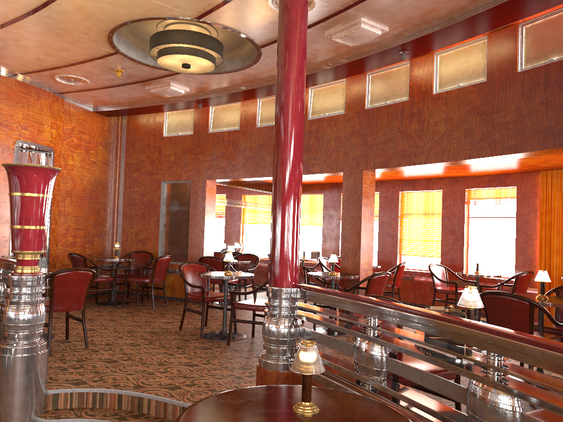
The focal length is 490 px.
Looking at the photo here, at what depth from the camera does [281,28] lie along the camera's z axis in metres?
3.36

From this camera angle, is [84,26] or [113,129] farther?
[113,129]

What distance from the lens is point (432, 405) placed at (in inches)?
87.1

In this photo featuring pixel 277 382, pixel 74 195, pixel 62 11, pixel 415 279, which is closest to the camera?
pixel 277 382

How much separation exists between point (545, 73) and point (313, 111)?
3.17 metres

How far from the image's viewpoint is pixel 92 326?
592 cm

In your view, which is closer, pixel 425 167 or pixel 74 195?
pixel 425 167

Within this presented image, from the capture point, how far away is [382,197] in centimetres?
924

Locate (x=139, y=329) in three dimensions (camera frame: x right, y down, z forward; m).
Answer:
(-1.70, 1.42, 5.86)

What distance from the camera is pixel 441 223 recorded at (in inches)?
334

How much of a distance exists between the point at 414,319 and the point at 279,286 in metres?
1.15

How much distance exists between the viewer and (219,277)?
5.32 m

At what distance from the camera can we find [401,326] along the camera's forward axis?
10.7ft

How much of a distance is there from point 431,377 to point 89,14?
14.2ft

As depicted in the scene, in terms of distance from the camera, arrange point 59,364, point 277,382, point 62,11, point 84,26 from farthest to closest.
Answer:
point 84,26
point 62,11
point 59,364
point 277,382

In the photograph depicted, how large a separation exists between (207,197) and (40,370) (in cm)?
497

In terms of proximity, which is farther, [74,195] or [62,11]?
[74,195]

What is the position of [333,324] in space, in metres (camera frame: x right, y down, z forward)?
(0.31, 0.68, 2.90)

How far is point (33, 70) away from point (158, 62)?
2.12m

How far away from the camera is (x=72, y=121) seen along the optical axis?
7.84 m

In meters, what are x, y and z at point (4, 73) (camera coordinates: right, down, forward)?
(-3.66, -1.82, 6.48)

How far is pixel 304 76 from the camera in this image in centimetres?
336

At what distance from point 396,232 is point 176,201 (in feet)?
13.1
